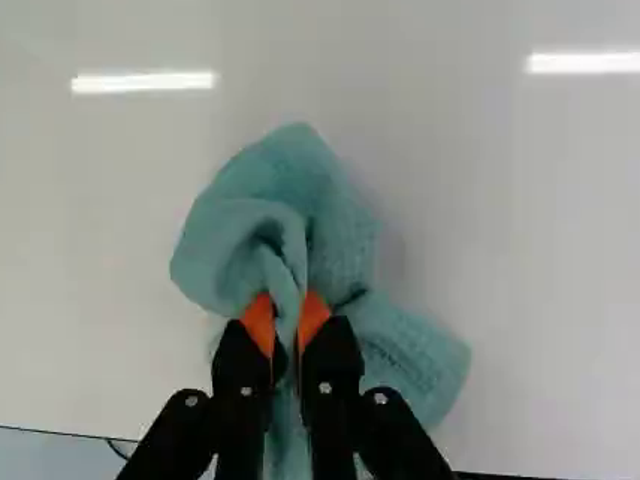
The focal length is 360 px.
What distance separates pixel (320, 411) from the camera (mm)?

Roughly 118 mm from the viewpoint.

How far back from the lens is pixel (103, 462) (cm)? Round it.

112 cm, roughly.

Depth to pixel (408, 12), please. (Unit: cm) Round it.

25 cm.

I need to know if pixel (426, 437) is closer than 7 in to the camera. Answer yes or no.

Yes.

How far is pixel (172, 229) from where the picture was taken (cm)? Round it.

Approximately 26 cm.

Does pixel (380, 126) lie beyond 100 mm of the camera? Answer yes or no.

Yes.

